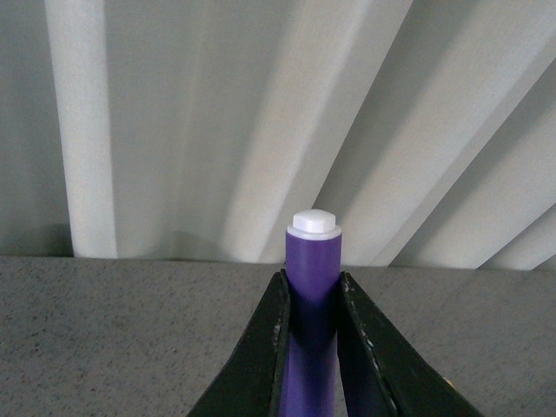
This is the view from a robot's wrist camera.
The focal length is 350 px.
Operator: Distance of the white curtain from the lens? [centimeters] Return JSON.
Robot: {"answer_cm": 26.1}
